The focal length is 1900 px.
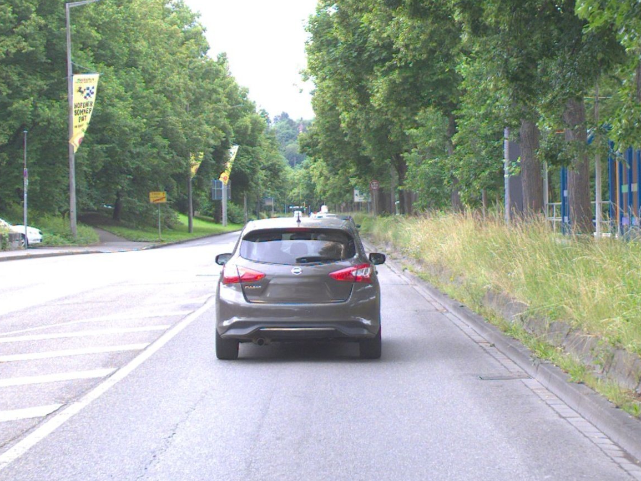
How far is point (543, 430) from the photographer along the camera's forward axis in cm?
1373

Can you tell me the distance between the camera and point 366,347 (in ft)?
65.1

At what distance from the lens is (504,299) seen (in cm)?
2898

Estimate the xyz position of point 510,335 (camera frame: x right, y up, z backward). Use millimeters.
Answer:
(2239, -1120, -22433)

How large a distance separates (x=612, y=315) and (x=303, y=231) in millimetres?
3564

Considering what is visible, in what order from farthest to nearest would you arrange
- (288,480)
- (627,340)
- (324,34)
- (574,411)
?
(324,34) > (627,340) > (574,411) > (288,480)

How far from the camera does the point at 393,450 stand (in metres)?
12.5

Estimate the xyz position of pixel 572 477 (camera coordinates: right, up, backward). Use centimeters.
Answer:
(149, -139, -1119)

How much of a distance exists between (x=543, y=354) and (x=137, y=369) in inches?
161

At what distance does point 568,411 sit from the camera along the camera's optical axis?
15.1 meters

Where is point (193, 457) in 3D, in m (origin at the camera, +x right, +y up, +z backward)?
(-0.81, -1.38, -12.15)

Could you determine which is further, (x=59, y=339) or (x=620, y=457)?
(x=59, y=339)

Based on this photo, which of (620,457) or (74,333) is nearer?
(620,457)

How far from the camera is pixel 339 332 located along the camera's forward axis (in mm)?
19139

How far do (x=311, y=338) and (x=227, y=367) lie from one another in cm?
102

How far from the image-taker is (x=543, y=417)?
14598mm

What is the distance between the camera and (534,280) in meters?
25.1

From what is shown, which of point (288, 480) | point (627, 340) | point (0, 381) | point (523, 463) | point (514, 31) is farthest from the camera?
point (514, 31)

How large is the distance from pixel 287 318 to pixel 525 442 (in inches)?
250

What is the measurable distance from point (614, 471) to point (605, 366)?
456 cm

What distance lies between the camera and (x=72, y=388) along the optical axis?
16919mm

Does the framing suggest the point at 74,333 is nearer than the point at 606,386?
No

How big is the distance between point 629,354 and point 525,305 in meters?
8.95
